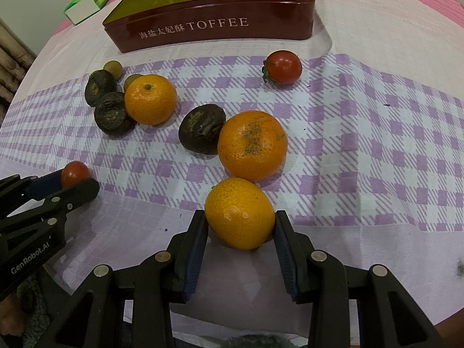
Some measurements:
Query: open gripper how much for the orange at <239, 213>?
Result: 4 cm
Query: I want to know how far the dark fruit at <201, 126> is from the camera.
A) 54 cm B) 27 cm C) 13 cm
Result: C)
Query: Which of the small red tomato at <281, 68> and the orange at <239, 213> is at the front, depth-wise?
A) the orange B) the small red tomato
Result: A)
